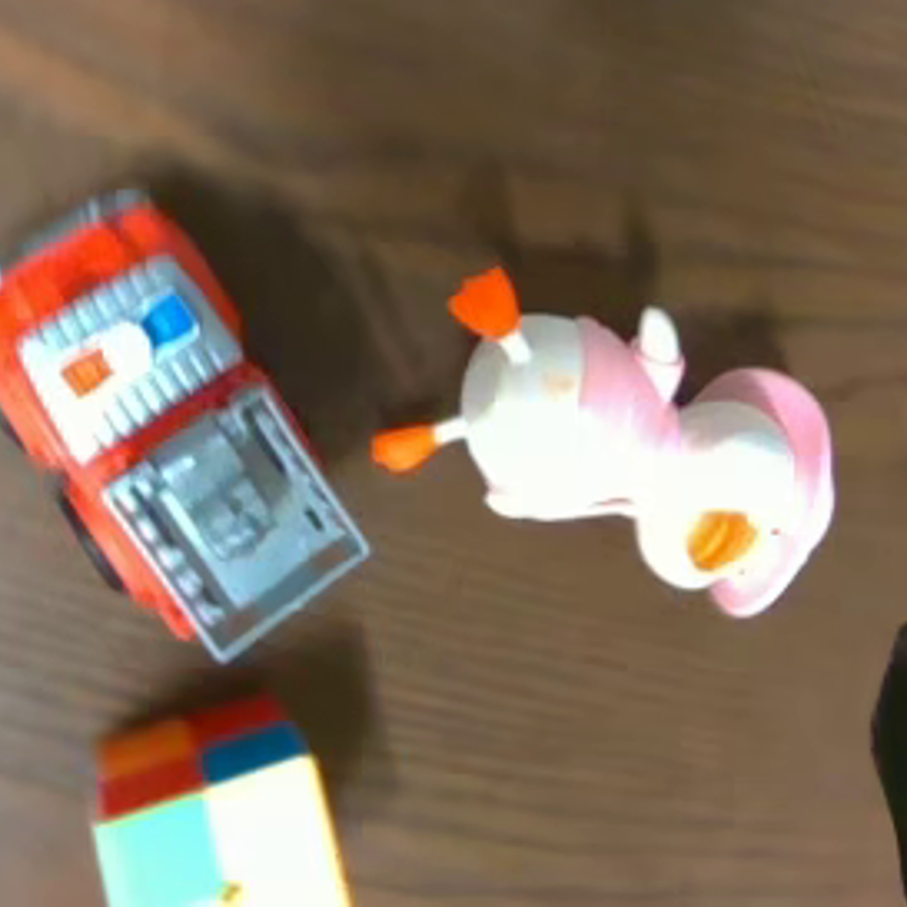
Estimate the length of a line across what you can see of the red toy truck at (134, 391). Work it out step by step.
Physical span: about 10.2 cm
Edge pixels: (33, 238), (285, 617)
Span in the image = sqrt((285 - 33)^2 + (617 - 238)^2) = 455 px
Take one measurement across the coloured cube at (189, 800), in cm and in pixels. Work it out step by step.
Physical span: about 5.4 cm
Edge pixels: (94, 800), (327, 800)
Span in the image = 327 - 94 = 233 px
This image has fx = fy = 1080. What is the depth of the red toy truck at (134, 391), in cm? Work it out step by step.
Distance = focal length * physical span / span in the image = 1080 * 10.2 / 455 = 24.2 cm
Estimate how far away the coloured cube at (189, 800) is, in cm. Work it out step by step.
Distance = focal length * physical span / span in the image = 1080 * 5.4 / 233 = 25.0 cm
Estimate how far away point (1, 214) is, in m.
0.281
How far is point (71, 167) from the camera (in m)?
0.286
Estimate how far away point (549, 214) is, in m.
0.323
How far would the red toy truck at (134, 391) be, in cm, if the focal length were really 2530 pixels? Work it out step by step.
Distance = focal length * physical span / span in the image = 2530 * 10.2 / 455 = 56.7 cm
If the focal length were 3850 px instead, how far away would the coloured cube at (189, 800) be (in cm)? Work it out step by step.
Distance = focal length * physical span / span in the image = 3850 * 5.4 / 233 = 89.2 cm
